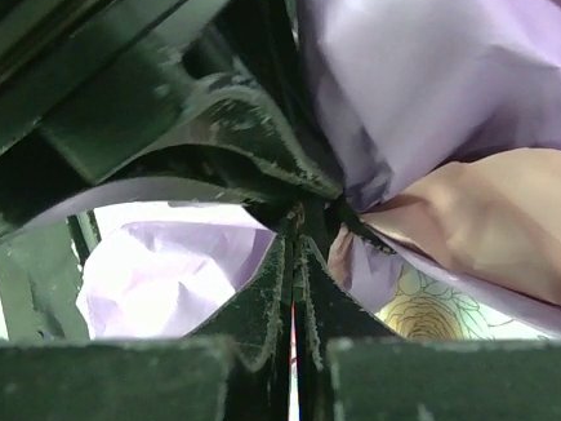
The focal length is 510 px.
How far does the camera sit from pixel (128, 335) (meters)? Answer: roughly 0.211 metres
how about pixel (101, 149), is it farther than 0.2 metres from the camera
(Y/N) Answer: N
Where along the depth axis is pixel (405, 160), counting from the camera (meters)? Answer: roughly 0.122 metres
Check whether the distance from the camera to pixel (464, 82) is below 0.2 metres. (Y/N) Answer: Y
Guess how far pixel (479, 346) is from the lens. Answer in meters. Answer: roughly 0.033 metres
